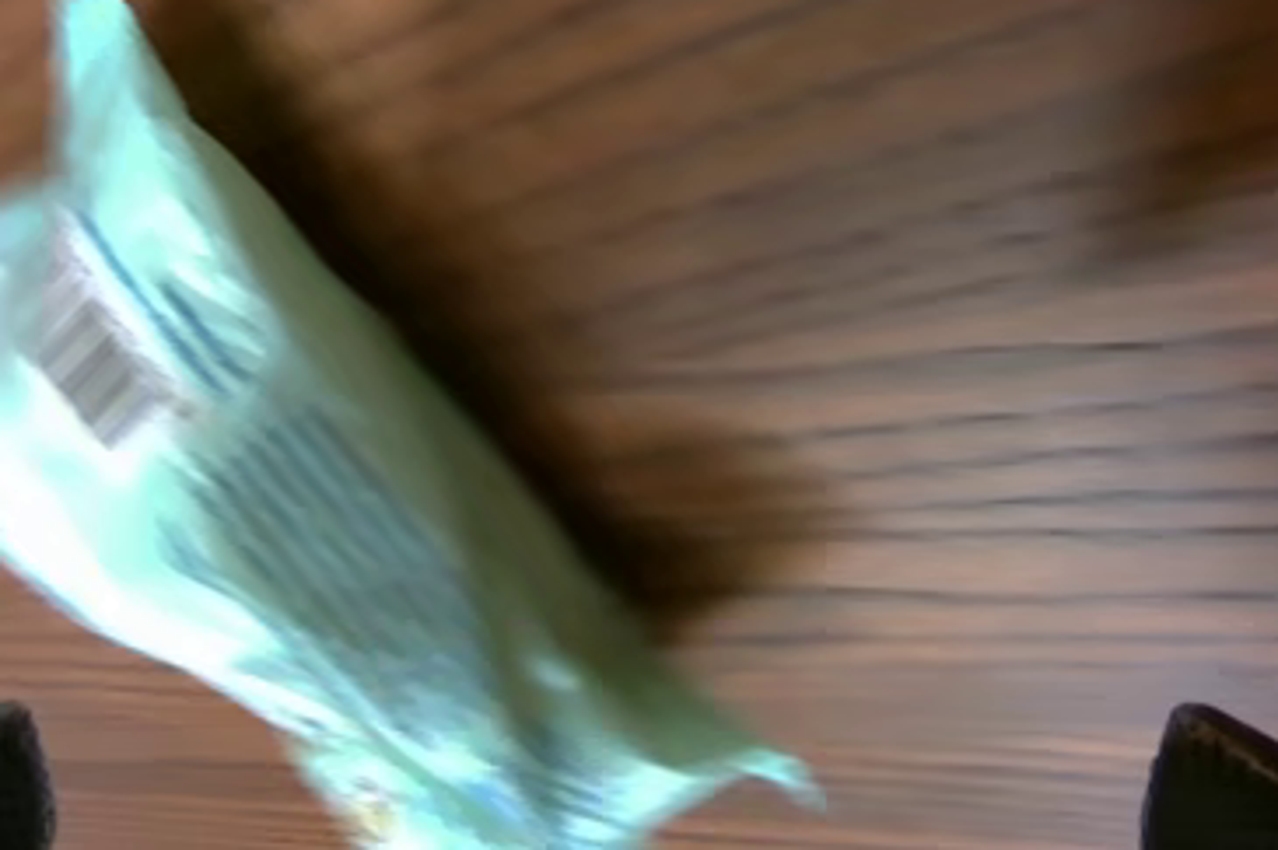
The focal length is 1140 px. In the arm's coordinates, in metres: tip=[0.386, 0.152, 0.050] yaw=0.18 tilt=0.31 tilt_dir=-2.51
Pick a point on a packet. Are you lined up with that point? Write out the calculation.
Packet: pixel (306, 568)
Going straight down, the gripper lands at: (724, 386)
Gap right in the picture: about -0.039 m
Gap up in the picture: about -0.007 m
Picture right, in the arm's axes = (cos(yaw), sin(yaw)) = (cos(0.18), sin(0.18)) = (0.984, 0.179)
Picture up, in the arm's axes = (-sin(yaw), cos(yaw)) = (-0.179, 0.984)
Move = gap right * picture right + gap up * picture up = -0.039 * (0.984, 0.179) + (-0.007) * (-0.179, 0.984) = (-0.037, -0.014) m
Goal = tip + move = (0.386, 0.152) + (-0.037, -0.014) = (0.349, 0.138) m
Length of the move = sqrt((-0.037)^2 + (-0.014)^2) = 0.040 m
Lined up (within 0.02 m)? 0.040 >= 0.02, so no
